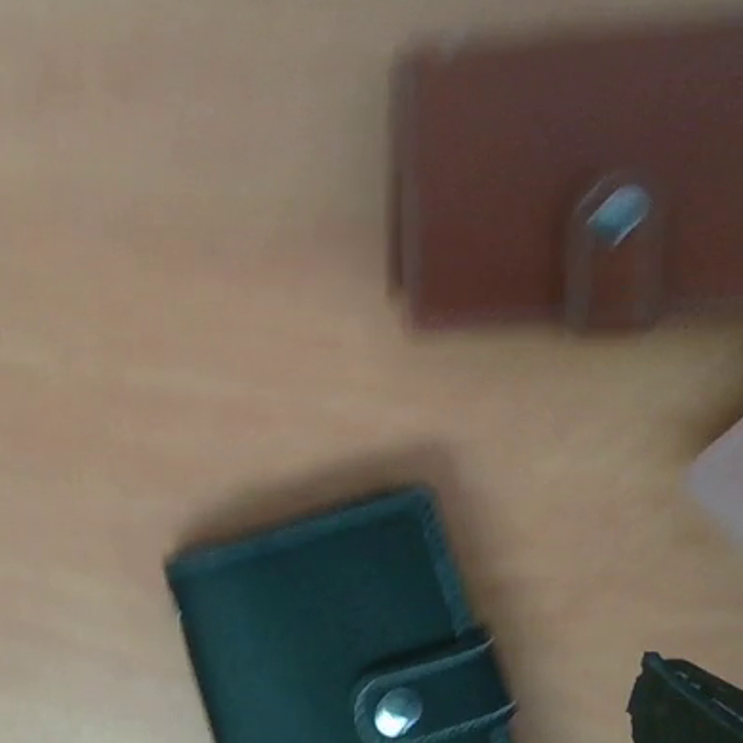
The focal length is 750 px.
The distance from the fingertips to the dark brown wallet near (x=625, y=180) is 0.152m.
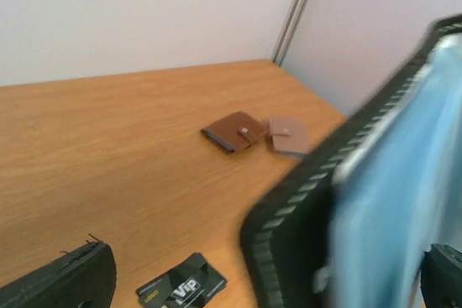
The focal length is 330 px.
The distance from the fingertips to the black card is 0.301m.
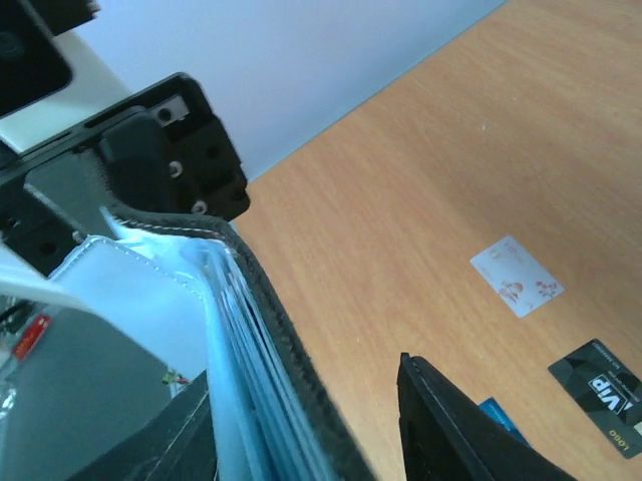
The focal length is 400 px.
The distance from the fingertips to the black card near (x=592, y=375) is 0.367m.
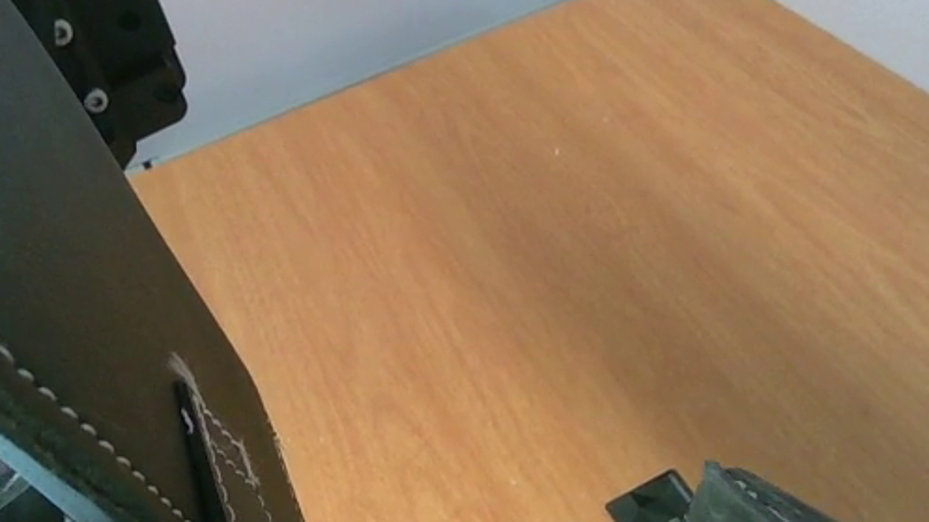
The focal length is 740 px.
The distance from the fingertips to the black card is 0.422m.
